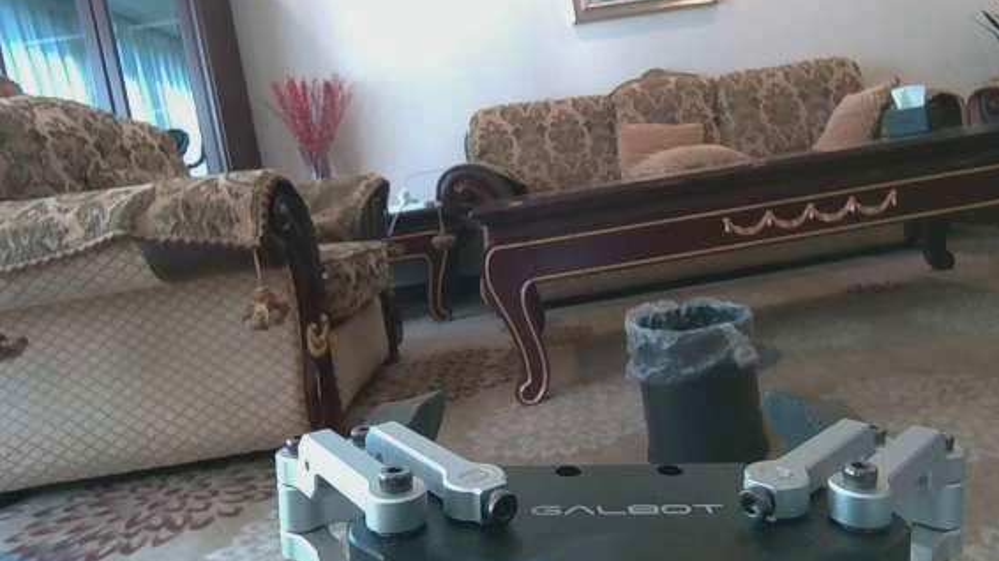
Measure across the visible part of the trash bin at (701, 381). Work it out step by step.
Physical size: about 20.3 cm
Opposite edges: (641, 389), (755, 375)
Size in pixels = sqrt((755 - 641)^2 + (389 - 375)^2) = 115 px
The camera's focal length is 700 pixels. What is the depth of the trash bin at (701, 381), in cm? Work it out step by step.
Depth = focal length * physical size / size in pixels = 700 * 20.3 / 115 = 123.6 cm
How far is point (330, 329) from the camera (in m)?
1.793
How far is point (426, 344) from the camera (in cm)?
269.0
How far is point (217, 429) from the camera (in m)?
1.555
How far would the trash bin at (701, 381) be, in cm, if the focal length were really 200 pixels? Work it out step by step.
Depth = focal length * physical size / size in pixels = 200 * 20.3 / 115 = 35.3 cm
